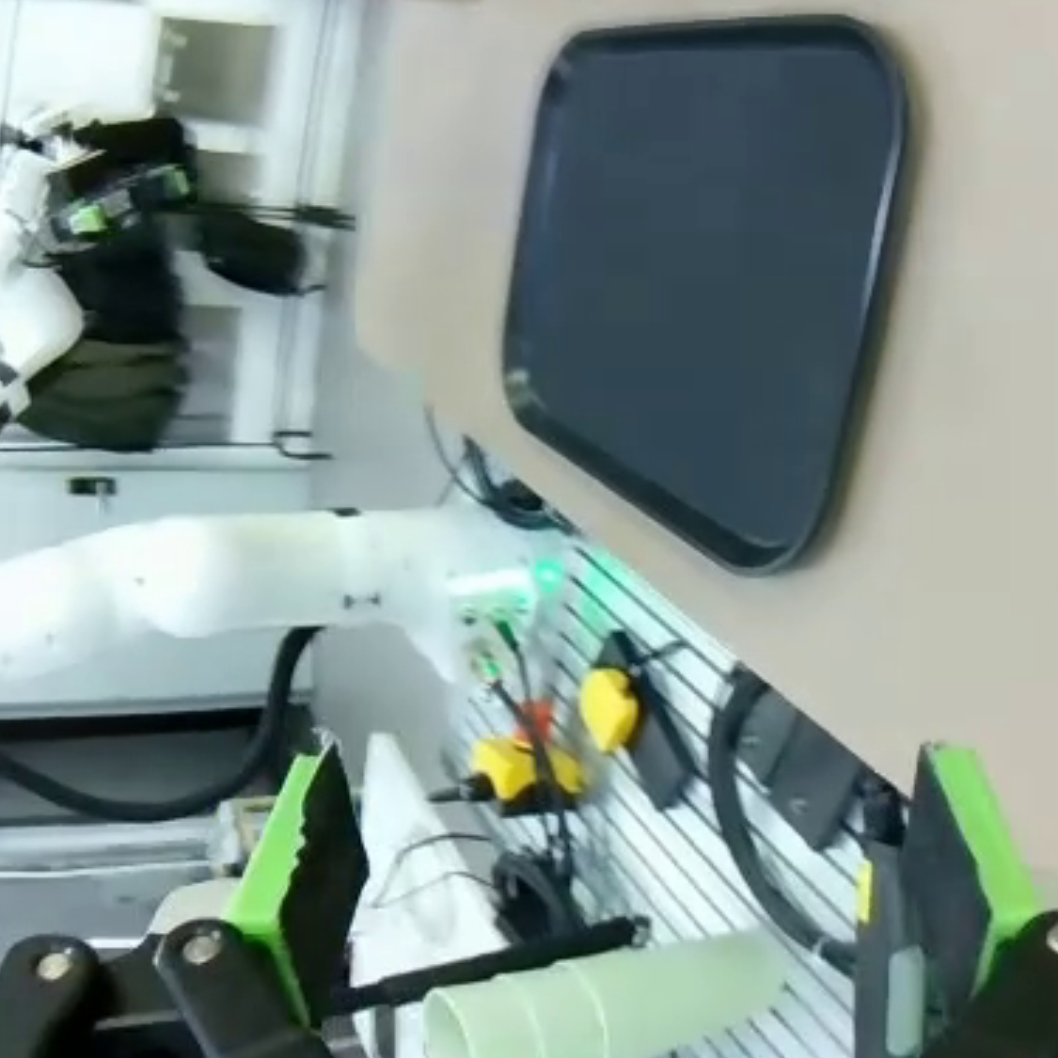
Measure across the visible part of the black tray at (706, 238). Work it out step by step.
True span ≈ 26.7 cm
Opposite edges: (664, 522), (741, 20)
Apparent span = sqrt((741 - 664)^2 + (522 - 20)^2) = 508 px
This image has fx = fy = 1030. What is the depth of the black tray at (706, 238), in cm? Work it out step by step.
Distance = focal length * true span / apparent span = 1030 * 26.7 / 508 = 54.1 cm
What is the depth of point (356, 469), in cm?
386.7
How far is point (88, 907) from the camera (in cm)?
306.6
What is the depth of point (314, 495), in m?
4.446
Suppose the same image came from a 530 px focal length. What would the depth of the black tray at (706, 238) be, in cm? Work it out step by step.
Distance = focal length * true span / apparent span = 530 * 26.7 / 508 = 27.9 cm
